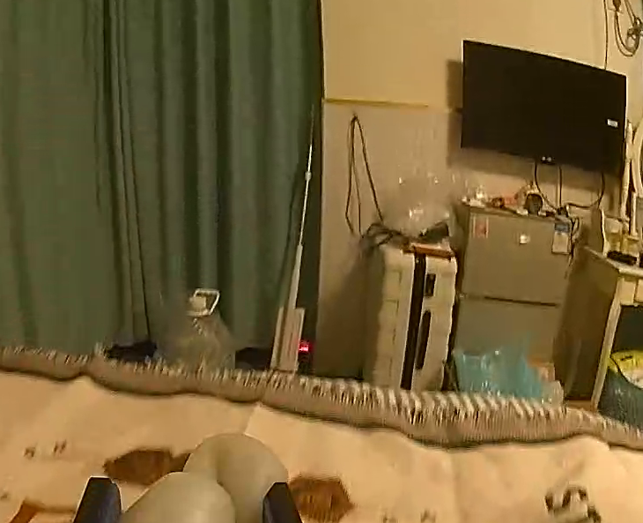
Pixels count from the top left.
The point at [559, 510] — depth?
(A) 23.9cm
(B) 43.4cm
B
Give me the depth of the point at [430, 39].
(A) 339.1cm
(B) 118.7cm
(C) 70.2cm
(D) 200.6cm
D
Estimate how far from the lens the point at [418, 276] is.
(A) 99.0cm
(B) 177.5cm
B
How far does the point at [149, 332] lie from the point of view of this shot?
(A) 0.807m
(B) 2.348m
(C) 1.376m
B
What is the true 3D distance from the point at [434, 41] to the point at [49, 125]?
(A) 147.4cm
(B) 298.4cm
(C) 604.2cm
A
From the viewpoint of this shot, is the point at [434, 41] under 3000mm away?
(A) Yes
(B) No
A
